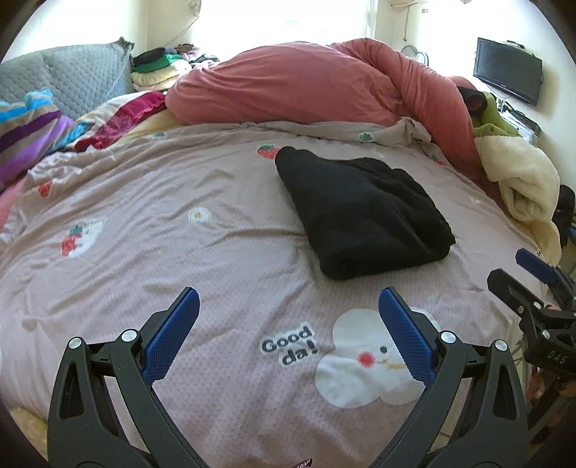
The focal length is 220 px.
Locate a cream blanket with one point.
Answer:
[518,179]

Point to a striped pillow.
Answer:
(32,126)

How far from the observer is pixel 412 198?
0.892 ft

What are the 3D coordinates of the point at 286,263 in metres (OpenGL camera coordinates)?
(-0.002, -0.037, -0.245)

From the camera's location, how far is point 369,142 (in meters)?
0.56

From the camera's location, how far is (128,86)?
3.653 ft

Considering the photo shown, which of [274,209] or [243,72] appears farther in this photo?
[243,72]

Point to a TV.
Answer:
(508, 75)

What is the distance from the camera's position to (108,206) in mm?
298

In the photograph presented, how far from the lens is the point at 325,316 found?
19.4cm

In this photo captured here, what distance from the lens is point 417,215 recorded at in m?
0.25

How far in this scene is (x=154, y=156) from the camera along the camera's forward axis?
41.4cm

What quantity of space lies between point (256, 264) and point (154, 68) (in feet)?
6.43

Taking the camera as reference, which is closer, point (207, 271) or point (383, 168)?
point (207, 271)

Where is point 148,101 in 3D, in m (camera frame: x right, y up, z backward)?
(-0.643, 0.592, -0.747)

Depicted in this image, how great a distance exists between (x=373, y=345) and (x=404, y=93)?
684 millimetres

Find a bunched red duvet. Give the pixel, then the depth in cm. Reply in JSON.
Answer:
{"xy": [306, 86], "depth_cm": 48.9}

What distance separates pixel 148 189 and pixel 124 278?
0.20m

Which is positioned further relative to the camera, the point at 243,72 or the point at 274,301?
the point at 243,72

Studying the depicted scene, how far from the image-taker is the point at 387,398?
0.422ft

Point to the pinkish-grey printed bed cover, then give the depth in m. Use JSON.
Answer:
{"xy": [179, 259], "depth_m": 0.234}

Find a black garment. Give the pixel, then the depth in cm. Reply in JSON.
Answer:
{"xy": [364, 212], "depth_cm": 23.3}

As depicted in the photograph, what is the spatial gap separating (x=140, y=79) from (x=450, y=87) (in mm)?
2029
